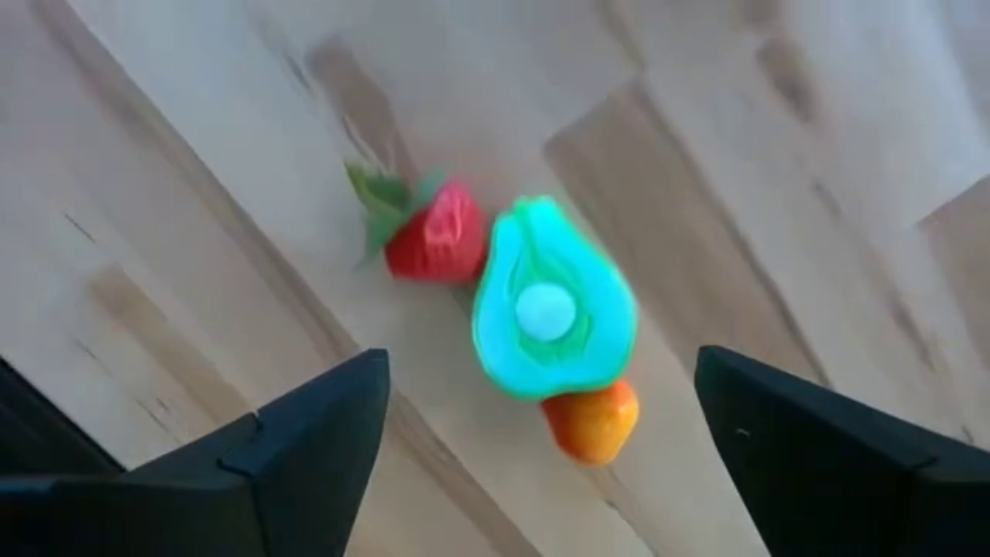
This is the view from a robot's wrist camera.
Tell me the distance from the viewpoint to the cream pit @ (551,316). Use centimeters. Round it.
14 cm.
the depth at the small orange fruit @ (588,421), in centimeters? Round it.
15 cm.
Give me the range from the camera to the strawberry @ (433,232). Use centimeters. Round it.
14 cm.
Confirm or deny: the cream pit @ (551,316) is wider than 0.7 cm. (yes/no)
Yes.
